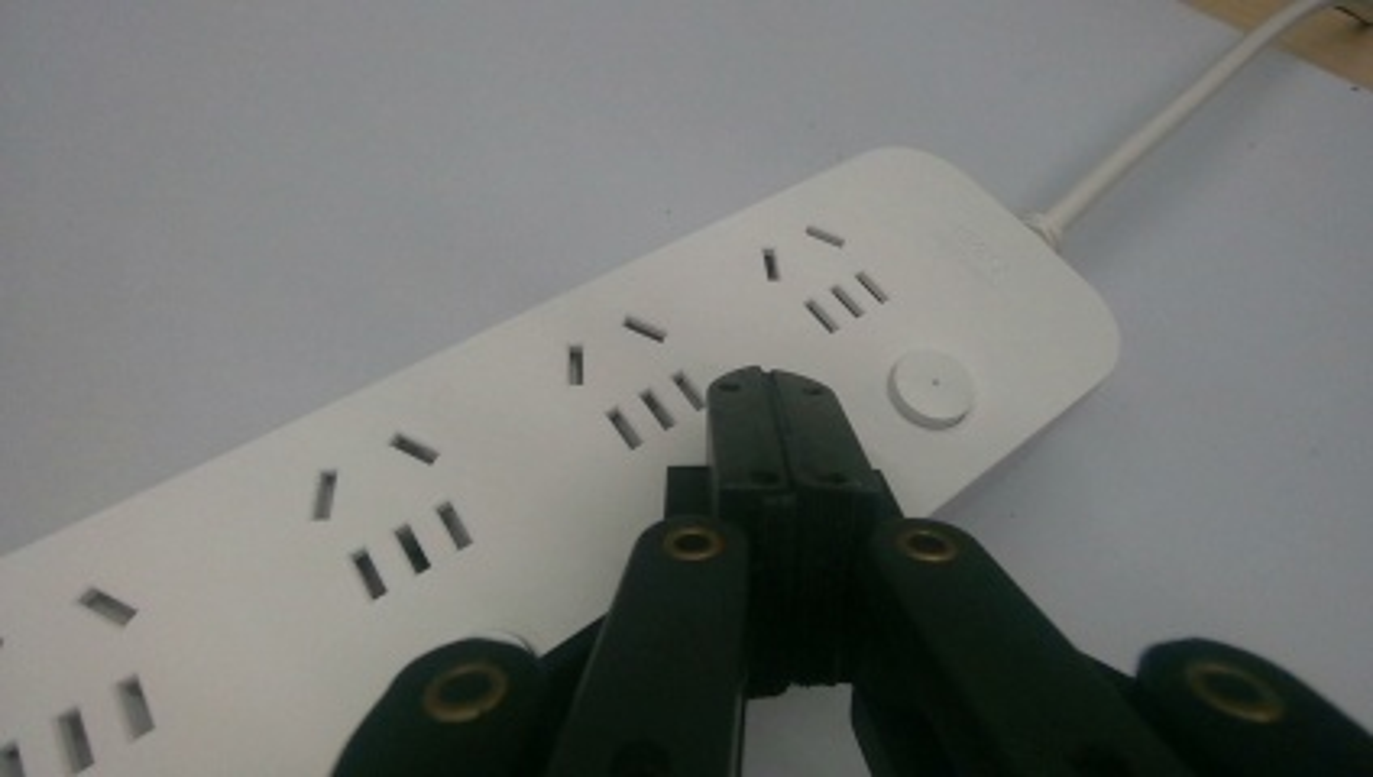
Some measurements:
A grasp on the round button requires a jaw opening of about 1.5 centimetres.
